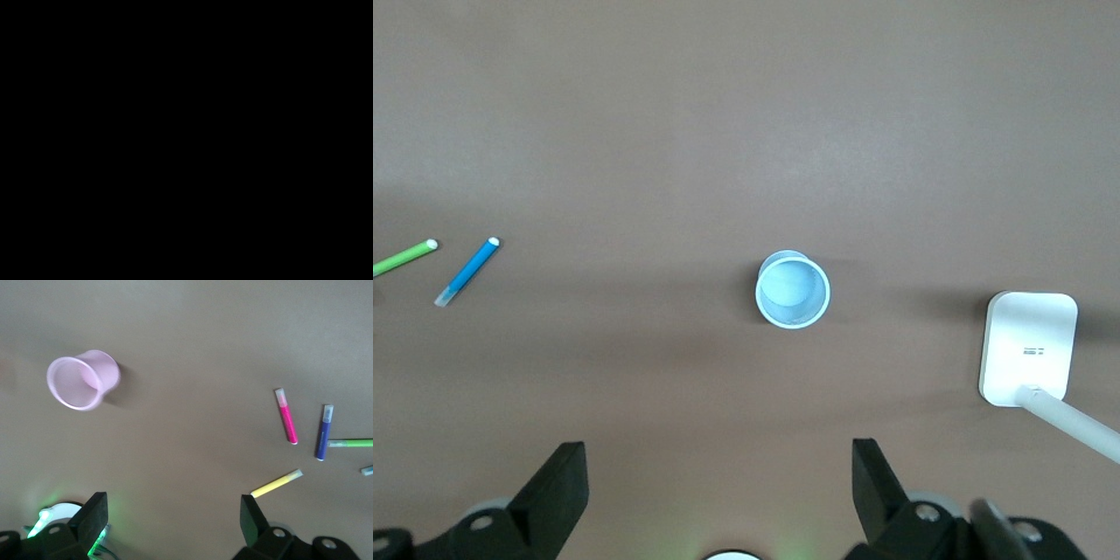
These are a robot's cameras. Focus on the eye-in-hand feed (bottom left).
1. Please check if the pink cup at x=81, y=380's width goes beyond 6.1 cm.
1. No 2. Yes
2
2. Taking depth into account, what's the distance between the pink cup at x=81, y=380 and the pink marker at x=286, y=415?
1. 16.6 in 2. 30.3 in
1
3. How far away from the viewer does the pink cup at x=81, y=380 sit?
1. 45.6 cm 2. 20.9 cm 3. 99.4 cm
1
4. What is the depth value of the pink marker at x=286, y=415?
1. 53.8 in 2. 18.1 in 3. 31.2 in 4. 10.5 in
2
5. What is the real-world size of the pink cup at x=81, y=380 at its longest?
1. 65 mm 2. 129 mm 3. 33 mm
2
